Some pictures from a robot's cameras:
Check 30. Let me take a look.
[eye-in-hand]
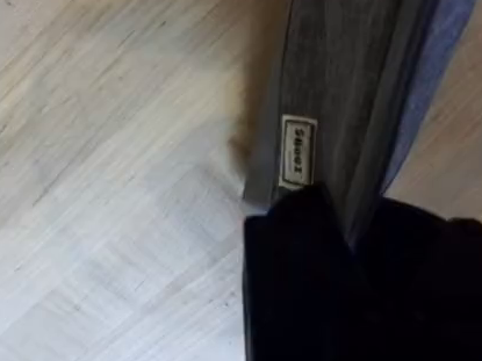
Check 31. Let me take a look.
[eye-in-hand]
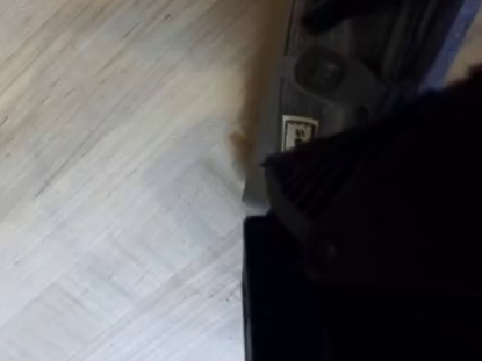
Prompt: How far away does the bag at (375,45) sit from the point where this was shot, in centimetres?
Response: 17.0

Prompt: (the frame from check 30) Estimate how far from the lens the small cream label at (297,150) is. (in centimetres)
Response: 21.2

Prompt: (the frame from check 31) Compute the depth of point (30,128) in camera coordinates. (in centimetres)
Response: 24.1

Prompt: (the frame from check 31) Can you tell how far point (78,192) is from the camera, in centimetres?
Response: 25.1

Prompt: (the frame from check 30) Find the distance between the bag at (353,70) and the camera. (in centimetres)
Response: 17.6

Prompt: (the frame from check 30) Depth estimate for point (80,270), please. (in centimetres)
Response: 26.3

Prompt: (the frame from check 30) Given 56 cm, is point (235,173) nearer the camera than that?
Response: Yes

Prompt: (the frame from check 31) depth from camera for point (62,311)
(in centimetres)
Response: 26.8

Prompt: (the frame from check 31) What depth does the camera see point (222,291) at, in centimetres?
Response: 27.1

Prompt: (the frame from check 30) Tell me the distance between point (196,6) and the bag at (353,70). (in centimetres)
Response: 10.3

